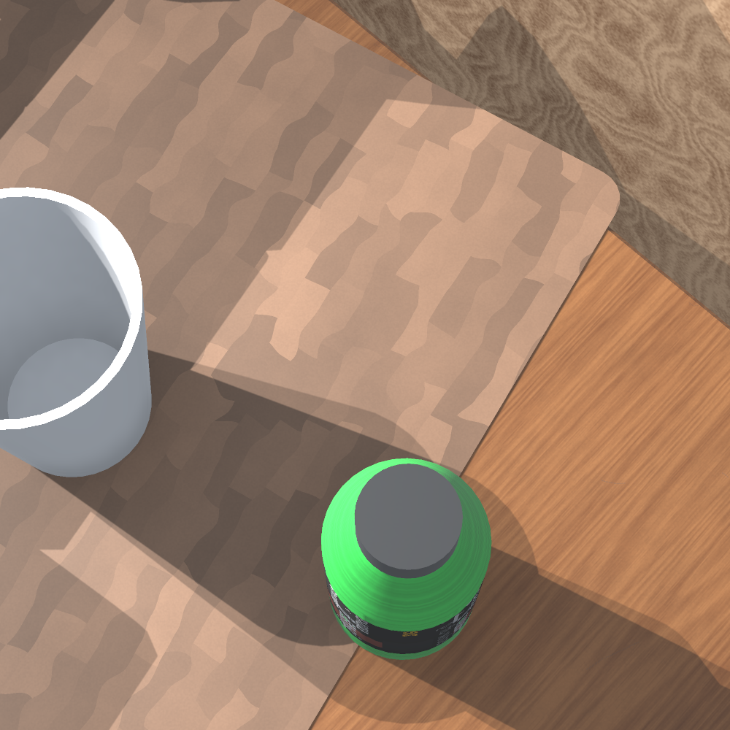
Tell me the distance from the camera to the bottle at (x=404, y=557). Answer in a sentence. -> From where the picture was taken, the bottle at (x=404, y=557) is about 41.0 cm away.
Is the cup at (x=68, y=336) further away from the camera than the point at (x=390, y=525)? Return a boolean. -> true
From the camera, how far is the point at (x=233, y=135)? Answer in a sentence. -> Measured from the camera, the point at (x=233, y=135) is 56.9 cm away.
depth from camera for the point at (x=472, y=539)
Answer in a sentence. -> Relative to the camera, the point at (x=472, y=539) sits at a depth of 43.3 cm.
how far the cup at (x=68, y=336) from the point at (x=52, y=196)
Answer in a sentence. -> distance from the cup at (x=68, y=336) to the point at (x=52, y=196) is roughly 9.5 cm
Can you tell how far the point at (x=304, y=168) is from the camera? Answer in a sentence. -> From the viewpoint of this photo, the point at (x=304, y=168) is 56.4 cm away.
